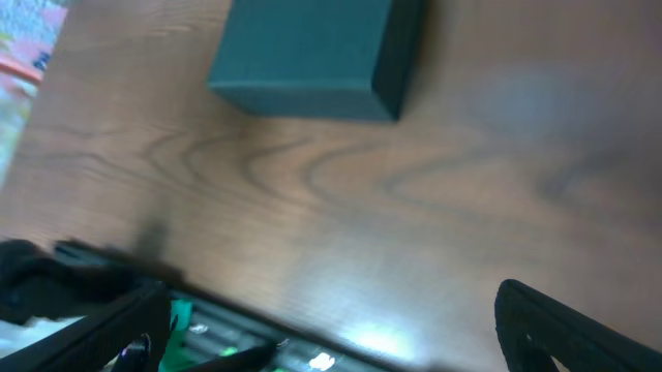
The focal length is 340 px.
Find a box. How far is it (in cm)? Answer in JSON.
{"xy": [313, 61], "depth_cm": 30.6}
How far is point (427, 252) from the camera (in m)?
0.30
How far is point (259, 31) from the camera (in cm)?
35.0
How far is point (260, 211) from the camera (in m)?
0.40
